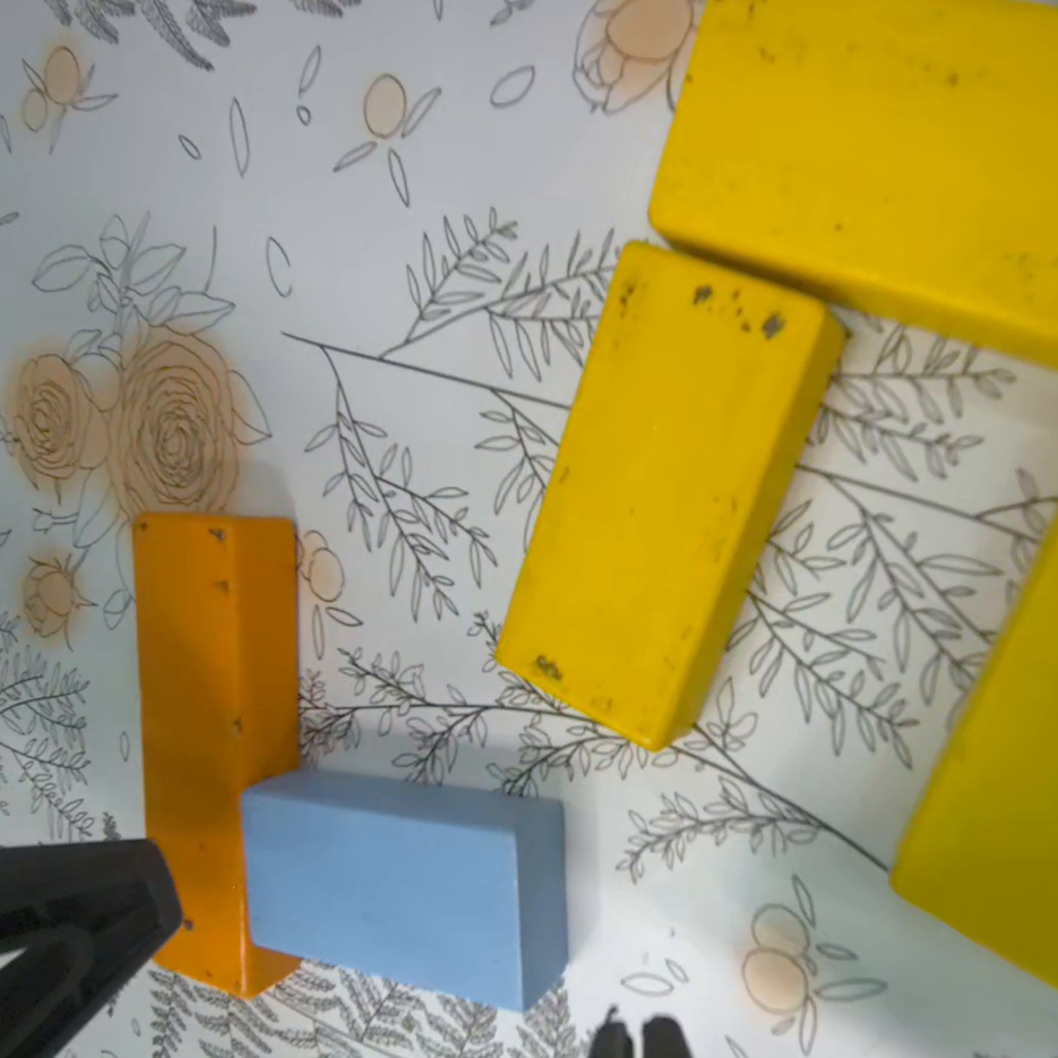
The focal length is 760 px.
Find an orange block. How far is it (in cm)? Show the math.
Location: (212, 568)
Opposite edges: (215, 516), (218, 986)
Size in the image = sqrt((218 - 215)^2 + (986 - 516)^2) = 470 px
True size ≈ 8.6 cm
Depth = focal length * true size / size in the image = 760 * 8.6 / 470 = 13.9 cm
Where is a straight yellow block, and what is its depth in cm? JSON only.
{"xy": [717, 351], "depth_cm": 9.8}
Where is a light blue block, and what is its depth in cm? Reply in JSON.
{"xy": [401, 879], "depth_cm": 12.8}
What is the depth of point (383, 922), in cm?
13.1
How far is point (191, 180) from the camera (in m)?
0.151
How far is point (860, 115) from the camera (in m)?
0.089
